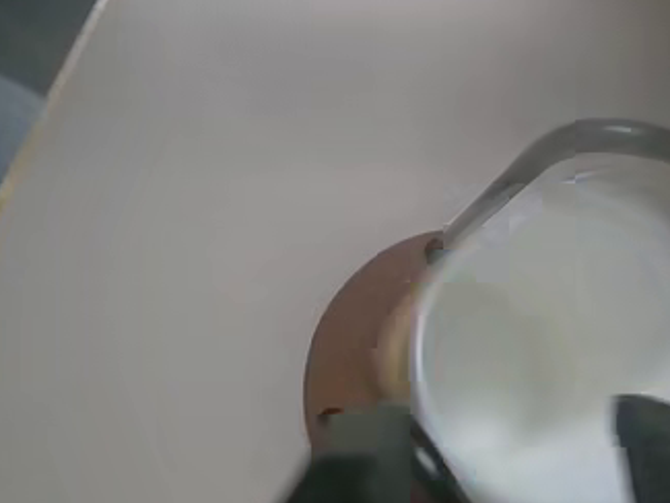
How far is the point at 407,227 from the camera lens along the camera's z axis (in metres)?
0.271

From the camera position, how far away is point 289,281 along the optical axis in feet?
0.866

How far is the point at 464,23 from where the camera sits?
0.289m

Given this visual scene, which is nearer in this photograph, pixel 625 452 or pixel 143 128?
pixel 625 452

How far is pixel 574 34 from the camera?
0.964 ft

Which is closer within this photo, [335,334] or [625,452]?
[625,452]

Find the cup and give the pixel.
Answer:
(555, 372)

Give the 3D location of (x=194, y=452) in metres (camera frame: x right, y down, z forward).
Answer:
(-0.043, 0.062, 0.251)

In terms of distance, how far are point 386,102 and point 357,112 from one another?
0.011 meters

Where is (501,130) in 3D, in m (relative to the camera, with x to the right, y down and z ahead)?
(0.058, -0.041, 0.283)

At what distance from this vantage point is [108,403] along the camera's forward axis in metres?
0.252

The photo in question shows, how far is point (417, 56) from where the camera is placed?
0.935ft

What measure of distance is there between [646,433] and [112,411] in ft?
0.644

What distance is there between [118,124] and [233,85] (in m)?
0.038

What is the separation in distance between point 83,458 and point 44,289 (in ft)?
0.172

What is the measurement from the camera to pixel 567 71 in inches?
11.43

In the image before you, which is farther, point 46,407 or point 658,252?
point 46,407

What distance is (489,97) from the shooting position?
0.285 m
